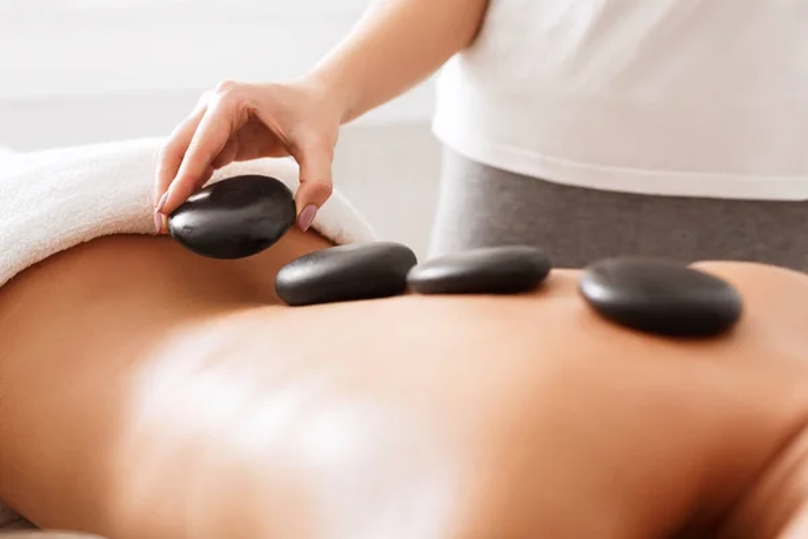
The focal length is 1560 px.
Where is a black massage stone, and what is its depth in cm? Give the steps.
Position in the image: (660, 297)
Endpoints: (579, 282), (739, 313)
Size in the image = sqrt((739 - 579)^2 + (313 - 282)^2) = 163 px
Physical size: about 7.7 cm
Distance = focal length * physical size / size in the image = 1560 * 7.7 / 163 = 73.7 cm
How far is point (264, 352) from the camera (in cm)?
78.2
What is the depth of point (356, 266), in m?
0.831
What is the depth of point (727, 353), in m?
0.725
